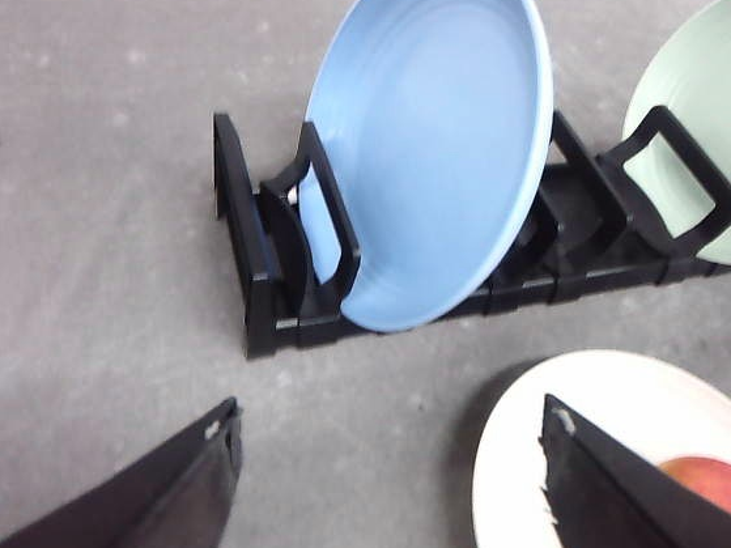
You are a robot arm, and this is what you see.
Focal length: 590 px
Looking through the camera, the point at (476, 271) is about 26.2 centimetres away.
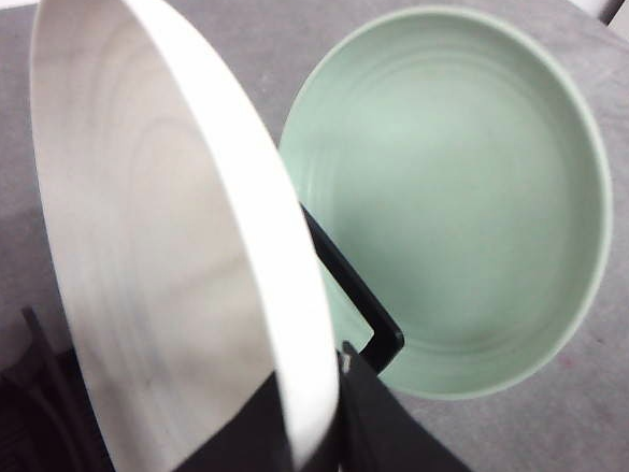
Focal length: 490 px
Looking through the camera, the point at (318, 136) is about 30.3 centimetres away.
